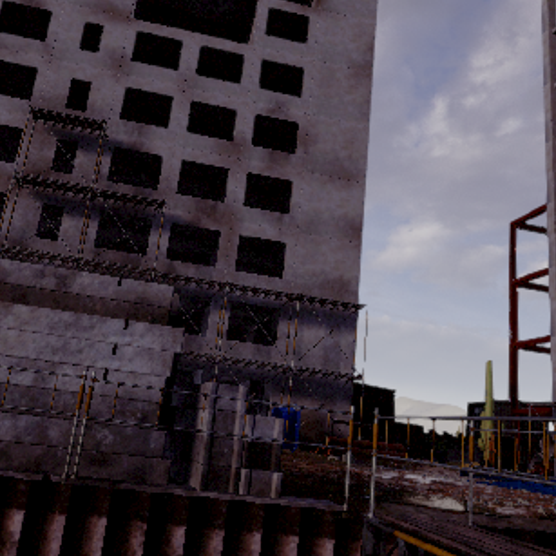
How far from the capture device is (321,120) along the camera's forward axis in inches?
1452

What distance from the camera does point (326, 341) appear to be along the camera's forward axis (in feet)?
111

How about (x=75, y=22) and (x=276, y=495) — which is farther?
(x=75, y=22)

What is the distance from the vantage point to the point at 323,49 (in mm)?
38145

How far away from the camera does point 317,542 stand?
7.94 m

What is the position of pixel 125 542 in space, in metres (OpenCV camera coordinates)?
(-1.95, 3.34, 7.36)

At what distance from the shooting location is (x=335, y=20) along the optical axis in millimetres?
38909

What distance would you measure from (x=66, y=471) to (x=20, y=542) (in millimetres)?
939

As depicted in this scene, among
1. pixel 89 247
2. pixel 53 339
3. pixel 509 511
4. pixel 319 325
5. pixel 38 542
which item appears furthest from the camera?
pixel 319 325

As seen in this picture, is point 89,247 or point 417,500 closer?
point 417,500

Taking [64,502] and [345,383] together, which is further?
[345,383]

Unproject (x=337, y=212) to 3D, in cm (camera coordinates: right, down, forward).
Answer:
(357, -407, 3572)

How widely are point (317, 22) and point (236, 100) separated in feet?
27.8

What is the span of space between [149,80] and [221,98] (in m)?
4.53

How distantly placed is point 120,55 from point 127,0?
3942 mm

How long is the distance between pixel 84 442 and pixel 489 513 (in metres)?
6.68

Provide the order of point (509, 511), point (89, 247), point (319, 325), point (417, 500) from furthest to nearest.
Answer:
point (319, 325)
point (89, 247)
point (509, 511)
point (417, 500)

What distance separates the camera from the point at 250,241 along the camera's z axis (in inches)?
1436

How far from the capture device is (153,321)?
364 inches

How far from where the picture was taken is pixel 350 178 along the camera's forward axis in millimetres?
36477

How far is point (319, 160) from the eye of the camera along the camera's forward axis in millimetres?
36206

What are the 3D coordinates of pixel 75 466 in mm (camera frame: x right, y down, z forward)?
(-2723, 2498, 7666)

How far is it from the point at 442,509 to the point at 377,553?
3.37m
